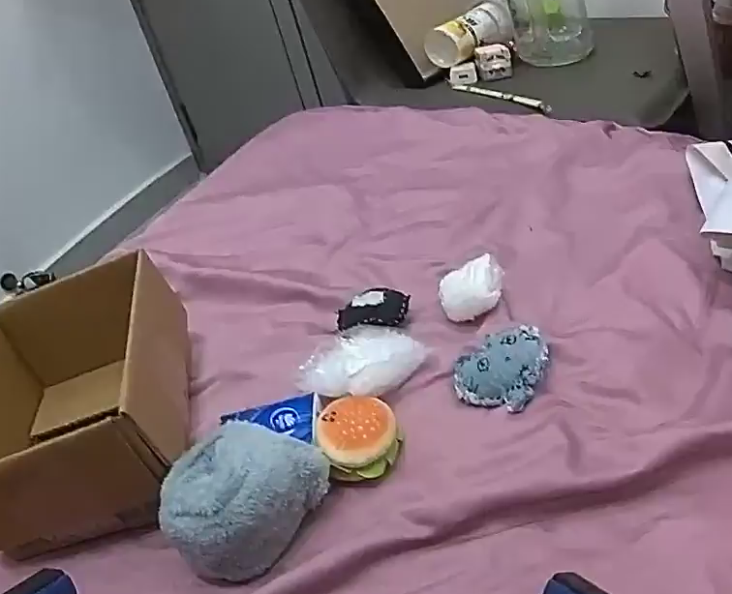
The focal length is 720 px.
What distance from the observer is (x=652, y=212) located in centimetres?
55.7

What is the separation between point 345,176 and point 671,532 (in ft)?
1.628

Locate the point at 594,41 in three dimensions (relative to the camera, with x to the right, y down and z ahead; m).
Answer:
(0.341, -0.389, 0.999)

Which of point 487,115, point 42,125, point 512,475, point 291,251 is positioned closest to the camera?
point 512,475

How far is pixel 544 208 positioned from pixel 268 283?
0.242m

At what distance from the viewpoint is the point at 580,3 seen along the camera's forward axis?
0.930 metres

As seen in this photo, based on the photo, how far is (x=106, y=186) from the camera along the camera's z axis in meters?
1.736

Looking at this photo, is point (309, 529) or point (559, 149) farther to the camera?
point (559, 149)

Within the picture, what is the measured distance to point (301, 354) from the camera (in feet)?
1.732

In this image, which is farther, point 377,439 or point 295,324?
point 295,324

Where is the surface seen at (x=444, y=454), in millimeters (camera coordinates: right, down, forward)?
(47, 91, 417)

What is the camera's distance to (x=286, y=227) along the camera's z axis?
0.684 m

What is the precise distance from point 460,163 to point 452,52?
1.145ft

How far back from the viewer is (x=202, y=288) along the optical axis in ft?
2.077

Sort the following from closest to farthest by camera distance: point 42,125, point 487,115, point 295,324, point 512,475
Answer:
point 512,475, point 295,324, point 487,115, point 42,125

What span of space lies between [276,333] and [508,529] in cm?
26.3

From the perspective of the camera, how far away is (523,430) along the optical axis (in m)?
0.404

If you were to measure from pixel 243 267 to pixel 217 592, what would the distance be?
32.9 centimetres

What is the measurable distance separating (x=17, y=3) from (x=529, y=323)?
4.815ft

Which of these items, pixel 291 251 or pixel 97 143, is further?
pixel 97 143

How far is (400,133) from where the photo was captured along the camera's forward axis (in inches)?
30.60

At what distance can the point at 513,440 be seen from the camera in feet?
1.315

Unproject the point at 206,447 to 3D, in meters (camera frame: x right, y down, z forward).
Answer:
(-0.092, 0.086, 0.405)
